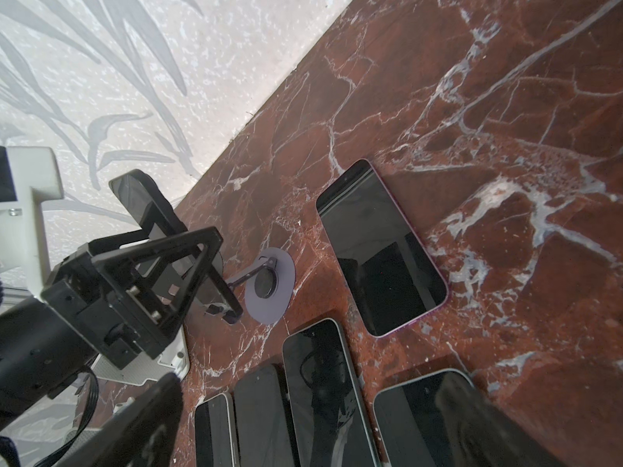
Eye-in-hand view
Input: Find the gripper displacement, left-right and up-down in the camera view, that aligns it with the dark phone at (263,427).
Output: Shift 4 cm to the left and 18 cm down.
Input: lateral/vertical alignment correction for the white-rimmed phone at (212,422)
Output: Jog 11 cm to the left and 23 cm down.
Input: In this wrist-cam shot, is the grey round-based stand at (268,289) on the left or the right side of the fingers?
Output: It's left for the grey round-based stand at (268,289).
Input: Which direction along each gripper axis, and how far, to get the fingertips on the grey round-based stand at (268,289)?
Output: The fingertips will meet the grey round-based stand at (268,289) after a gripper-frame move of 5 cm to the left, 10 cm down and 19 cm forward.
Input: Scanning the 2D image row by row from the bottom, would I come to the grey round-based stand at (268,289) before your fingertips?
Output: No.
